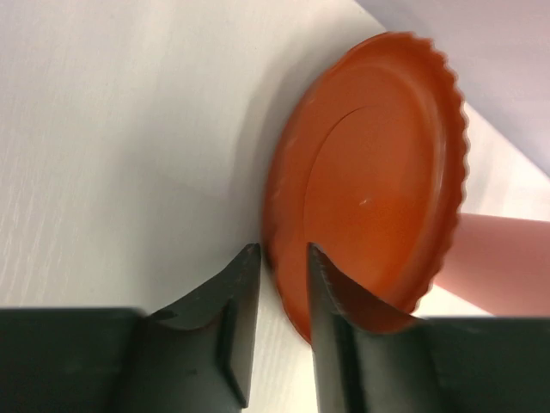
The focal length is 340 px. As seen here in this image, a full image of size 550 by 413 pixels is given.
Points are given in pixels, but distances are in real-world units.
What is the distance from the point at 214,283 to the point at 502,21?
202 millimetres

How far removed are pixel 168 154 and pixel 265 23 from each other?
6.5cm

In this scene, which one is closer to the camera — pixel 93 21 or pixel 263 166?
pixel 93 21

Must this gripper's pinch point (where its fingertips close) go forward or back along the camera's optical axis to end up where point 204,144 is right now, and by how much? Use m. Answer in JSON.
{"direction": "back", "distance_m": 0.022}

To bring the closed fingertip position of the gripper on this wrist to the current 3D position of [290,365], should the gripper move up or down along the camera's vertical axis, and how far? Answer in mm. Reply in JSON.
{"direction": "down", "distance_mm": 69}

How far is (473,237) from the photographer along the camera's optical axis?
0.231 m

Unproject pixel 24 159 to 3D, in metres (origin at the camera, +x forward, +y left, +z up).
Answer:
(0.094, 0.073, 0.013)

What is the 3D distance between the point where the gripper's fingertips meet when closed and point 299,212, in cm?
2.2

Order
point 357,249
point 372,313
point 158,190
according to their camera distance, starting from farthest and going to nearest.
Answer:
point 357,249, point 158,190, point 372,313

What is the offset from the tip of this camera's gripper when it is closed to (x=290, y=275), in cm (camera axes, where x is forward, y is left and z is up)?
(1.5, -0.4, -1.4)

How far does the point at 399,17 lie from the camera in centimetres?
18.3

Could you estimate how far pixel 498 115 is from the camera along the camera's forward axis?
29.2 cm

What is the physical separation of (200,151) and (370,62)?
0.103 m

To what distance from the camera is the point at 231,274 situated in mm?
104

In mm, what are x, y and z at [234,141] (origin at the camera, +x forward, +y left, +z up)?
(135, 18, 26)

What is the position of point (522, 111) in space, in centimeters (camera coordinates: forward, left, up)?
(28.5, -20.9, 8.2)

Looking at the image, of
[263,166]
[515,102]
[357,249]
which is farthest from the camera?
[515,102]

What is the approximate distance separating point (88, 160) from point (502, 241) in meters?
0.236

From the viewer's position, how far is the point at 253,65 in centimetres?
13.1

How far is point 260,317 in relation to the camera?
0.540 ft

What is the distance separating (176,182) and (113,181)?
2.2cm

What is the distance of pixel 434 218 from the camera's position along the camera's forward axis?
237 mm

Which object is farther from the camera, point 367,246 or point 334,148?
point 367,246

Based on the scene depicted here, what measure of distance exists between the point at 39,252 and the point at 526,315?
0.833 ft

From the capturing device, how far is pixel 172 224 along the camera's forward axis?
126 mm

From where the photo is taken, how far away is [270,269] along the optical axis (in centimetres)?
15.9
